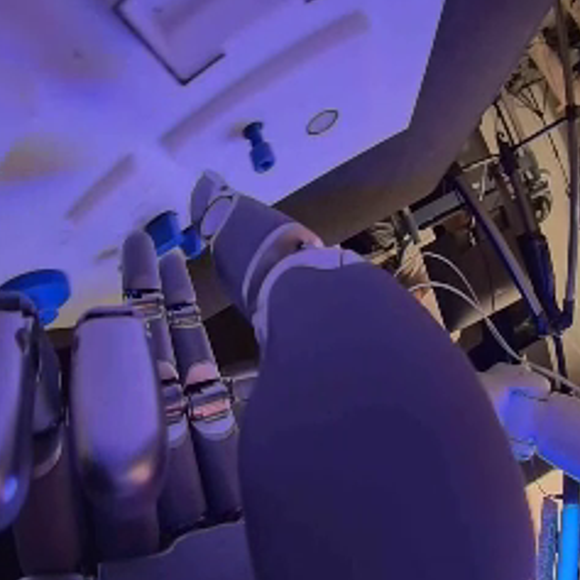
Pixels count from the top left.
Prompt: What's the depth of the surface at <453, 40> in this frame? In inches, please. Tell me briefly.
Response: The estimated depth of the surface at <453, 40> from the camera is 7.3 in.

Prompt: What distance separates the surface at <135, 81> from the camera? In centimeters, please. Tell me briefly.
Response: The surface at <135, 81> appears at a camera distance of 11.4 cm.

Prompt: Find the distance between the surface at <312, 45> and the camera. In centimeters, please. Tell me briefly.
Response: The range from the camera to the surface at <312, 45> is 13.9 cm.

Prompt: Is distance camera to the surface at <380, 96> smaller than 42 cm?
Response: yes

